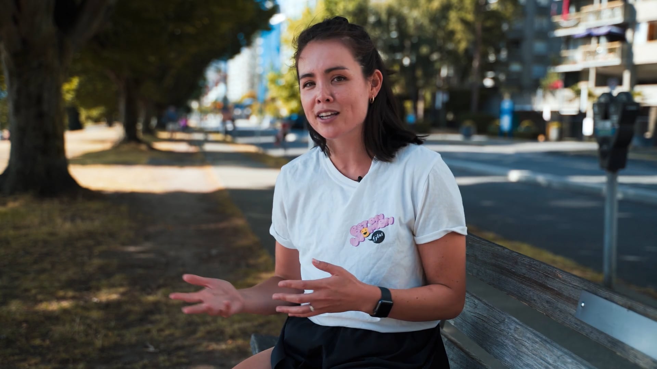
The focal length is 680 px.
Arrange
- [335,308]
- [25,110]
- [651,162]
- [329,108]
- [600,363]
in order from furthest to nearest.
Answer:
[651,162] > [25,110] > [600,363] > [329,108] > [335,308]

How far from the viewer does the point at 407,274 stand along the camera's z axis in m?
2.20

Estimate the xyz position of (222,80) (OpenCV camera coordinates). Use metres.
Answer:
(-8.89, -8.78, 57.09)

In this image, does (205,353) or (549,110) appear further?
(549,110)

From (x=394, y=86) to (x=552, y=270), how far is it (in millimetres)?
1147

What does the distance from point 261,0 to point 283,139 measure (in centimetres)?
613

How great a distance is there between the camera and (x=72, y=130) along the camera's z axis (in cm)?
7088

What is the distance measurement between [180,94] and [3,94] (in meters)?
31.6

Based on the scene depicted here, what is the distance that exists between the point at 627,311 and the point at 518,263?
62cm

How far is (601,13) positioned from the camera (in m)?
43.8

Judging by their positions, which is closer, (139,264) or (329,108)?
(329,108)

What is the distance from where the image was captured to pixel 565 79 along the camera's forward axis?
5097cm

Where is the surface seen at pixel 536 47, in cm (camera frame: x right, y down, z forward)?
(2003, -1321, 6531)

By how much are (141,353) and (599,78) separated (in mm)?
47569

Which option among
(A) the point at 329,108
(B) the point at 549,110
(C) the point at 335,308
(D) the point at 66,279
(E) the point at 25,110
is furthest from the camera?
(B) the point at 549,110

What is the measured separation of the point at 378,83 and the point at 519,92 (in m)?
63.5

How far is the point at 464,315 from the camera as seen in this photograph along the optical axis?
8.76 feet

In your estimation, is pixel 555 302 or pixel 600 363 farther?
pixel 600 363

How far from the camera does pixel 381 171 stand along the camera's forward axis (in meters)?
2.27

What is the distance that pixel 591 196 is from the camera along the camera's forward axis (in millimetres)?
12859

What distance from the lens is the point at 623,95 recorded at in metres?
6.32

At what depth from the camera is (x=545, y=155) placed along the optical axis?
2569 centimetres

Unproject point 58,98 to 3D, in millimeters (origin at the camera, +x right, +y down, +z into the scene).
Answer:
(-4556, -1453, 11445)
